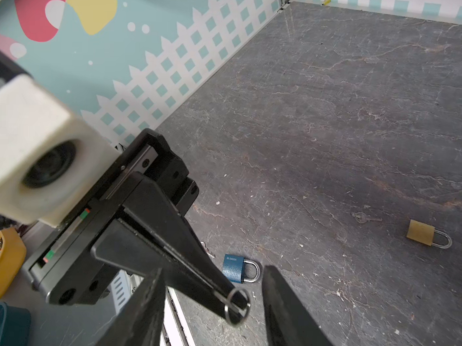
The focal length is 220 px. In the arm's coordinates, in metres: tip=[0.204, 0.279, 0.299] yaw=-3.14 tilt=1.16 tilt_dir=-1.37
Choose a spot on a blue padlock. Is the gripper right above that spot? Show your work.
Blue padlock: at (233, 261)
Spot straight below the gripper: (227, 289)
Gap right in the picture ≈ -0.087 m (measured in the arm's xy plane; from this camera angle, the point appears right of the landing spot)
Gap up in the picture ≈ 0.076 m
Picture right, in the arm's axes = (cos(yaw), sin(yaw)) = (cos(-3.14), sin(-3.14)) = (-1.000, -0.002)
Picture up, in the arm's axes = (-sin(yaw), cos(yaw)) = (0.002, -1.000)
Move = gap right × picture right + gap up × picture up = -0.087 × (-1.000, -0.002) + 0.076 × (0.002, -1.000) = (0.087, -0.076) m
Goal = tip + move = (0.204, 0.279) + (0.087, -0.076) = (0.291, 0.203) m
Distance to move = √(0.087² + (-0.076)²) = 0.116 m
Lined up (within 0.02 m)? 0.116 ≥ 0.02, so no
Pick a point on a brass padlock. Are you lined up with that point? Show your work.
Brass padlock: at (422, 231)
Spot straight below the gripper: (227, 289)
Gap right in the picture ≈ 0.173 m
Gap up in the picture ≈ 0.082 m
Picture right, in the arm's axes = (cos(yaw), sin(yaw)) = (cos(-3.14), sin(-3.14)) = (-1.000, -0.002)
Picture up, in the arm's axes = (-sin(yaw), cos(yaw)) = (0.002, -1.000)
Move = gap right × picture right + gap up × picture up = 0.173 × (-1.000, -0.002) + 0.082 × (0.002, -1.000) = (-0.173, -0.082) m
Goal = tip + move = (0.204, 0.279) + (-0.173, -0.082) = (0.031, 0.197) m
Distance to move = √((-0.173)² + (-0.082)²) = 0.191 m
Lined up (within 0.02 m)? 0.191 ≥ 0.02, so no
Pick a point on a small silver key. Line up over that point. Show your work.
Small silver key: at (360, 216)
Spot straight below the gripper: (227, 289)
Gap right in the picture ≈ 0.116 m
Gap up in the picture ≈ 0.115 m
Picture right, in the arm's axes = (cos(yaw), sin(yaw)) = (cos(-3.14), sin(-3.14)) = (-1.000, -0.002)
Picture up, in the arm's axes = (-sin(yaw), cos(yaw)) = (0.002, -1.000)
Move = gap right × picture right + gap up × picture up = 0.116 × (-1.000, -0.002) + 0.115 × (0.002, -1.000) = (-0.116, -0.115) m
Goal = tip + move = (0.204, 0.279) + (-0.116, -0.115) = (0.088, 0.164) m
Distance to move = √((-0.116)² + (-0.115)²) = 0.163 m
Lined up before the move (within 0.02 m)? 0.163 ≥ 0.02, so no
